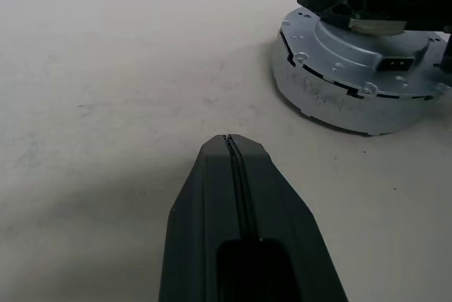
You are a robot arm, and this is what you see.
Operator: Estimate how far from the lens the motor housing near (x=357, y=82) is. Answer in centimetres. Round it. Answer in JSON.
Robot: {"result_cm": 14}
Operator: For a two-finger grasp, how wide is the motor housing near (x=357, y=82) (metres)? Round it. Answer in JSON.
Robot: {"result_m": 0.05}
